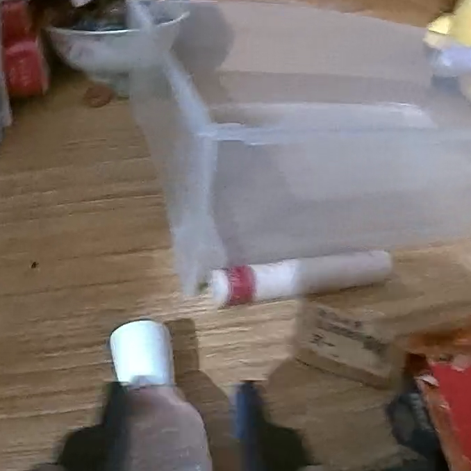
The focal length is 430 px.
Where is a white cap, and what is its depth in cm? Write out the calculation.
Position in the image: (142, 355)
Endpoints: (112, 356), (171, 351)
Apparent size = sqrt((171 - 112)^2 + (356 - 351)^2) = 59 px
Real size: about 2.0 cm
Distance from the camera = focal length * real size / apparent size = 430 * 2.0 / 59 = 14.6 cm
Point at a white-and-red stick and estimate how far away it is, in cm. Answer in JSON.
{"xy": [295, 276], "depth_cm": 17.0}
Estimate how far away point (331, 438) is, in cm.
14.2
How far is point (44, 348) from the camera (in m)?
0.158
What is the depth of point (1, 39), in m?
0.214
